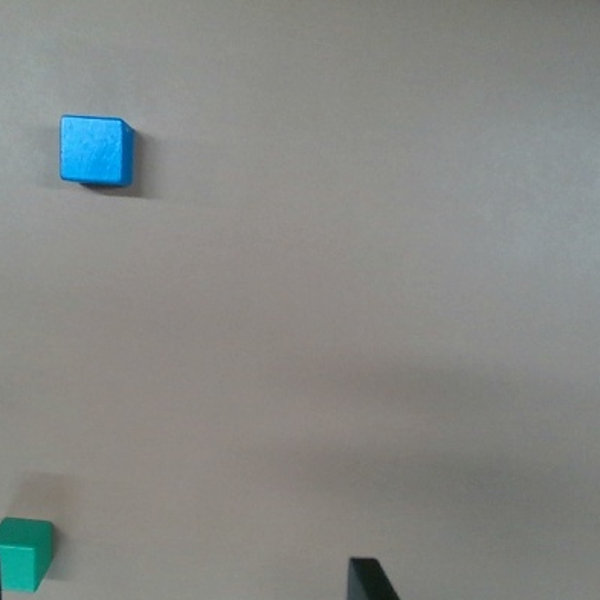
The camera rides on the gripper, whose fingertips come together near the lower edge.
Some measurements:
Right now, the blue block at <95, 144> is 0.384 m from the gripper tips.
